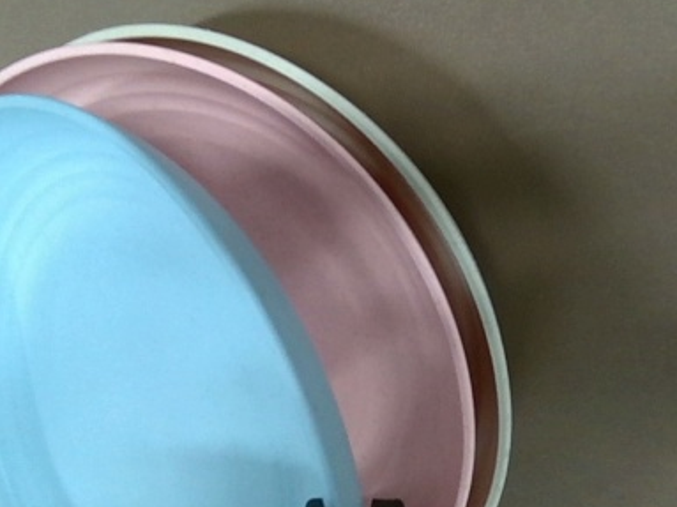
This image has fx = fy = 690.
[request] Where in the image can you see a beige plate?
[reply] (486, 324)
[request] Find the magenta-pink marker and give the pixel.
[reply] I can't see the magenta-pink marker here.
